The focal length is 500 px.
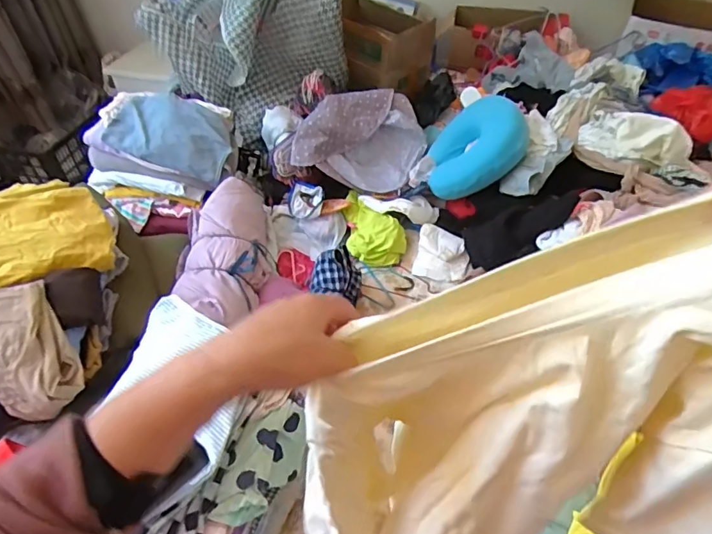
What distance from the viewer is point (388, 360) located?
333mm

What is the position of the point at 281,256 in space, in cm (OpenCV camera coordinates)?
(-17.6, -2.5, 117.5)

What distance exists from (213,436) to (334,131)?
83.9 cm

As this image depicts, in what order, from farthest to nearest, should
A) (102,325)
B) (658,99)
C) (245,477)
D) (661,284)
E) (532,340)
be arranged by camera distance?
(658,99) → (102,325) → (245,477) → (532,340) → (661,284)

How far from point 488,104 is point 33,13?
1760 mm

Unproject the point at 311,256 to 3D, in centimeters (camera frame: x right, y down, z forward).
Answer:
(-10.5, -2.5, 117.4)

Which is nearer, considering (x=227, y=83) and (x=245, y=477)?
(x=245, y=477)

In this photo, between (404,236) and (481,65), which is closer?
(404,236)

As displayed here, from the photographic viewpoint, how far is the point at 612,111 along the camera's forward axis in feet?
3.93

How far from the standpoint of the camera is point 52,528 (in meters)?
0.26

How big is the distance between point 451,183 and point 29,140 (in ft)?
5.50

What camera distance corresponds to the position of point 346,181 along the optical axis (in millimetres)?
1260

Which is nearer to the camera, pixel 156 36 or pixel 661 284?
pixel 661 284

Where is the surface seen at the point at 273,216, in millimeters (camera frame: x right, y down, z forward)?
(-203, -125, 1235)

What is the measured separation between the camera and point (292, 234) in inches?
47.90

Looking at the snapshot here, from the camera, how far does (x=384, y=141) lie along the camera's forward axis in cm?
134.7

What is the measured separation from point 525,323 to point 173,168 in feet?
3.48

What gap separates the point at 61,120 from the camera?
2.06 metres

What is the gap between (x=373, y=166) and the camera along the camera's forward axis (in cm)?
134.0

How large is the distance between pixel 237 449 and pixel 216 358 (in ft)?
1.48

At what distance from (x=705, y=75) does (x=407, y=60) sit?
824 mm

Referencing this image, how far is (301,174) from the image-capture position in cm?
126.3

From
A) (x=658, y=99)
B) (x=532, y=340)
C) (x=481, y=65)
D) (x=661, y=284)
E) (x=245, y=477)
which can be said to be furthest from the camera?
(x=481, y=65)
